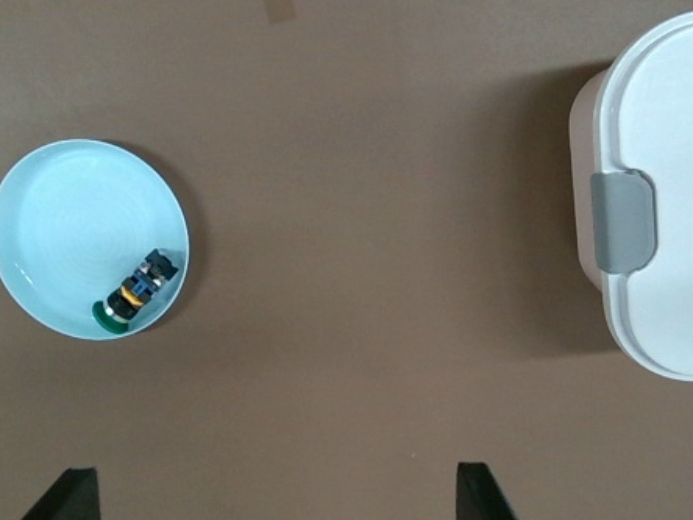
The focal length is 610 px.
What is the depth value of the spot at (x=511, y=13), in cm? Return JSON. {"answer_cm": 50.5}
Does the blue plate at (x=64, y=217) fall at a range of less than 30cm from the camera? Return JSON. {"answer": false}
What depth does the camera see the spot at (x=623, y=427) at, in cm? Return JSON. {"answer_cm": 59.0}
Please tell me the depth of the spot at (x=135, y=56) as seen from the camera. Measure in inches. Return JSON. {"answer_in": 20.4}
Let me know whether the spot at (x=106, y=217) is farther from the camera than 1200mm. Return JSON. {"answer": false}
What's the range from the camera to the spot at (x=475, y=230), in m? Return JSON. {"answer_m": 0.548}
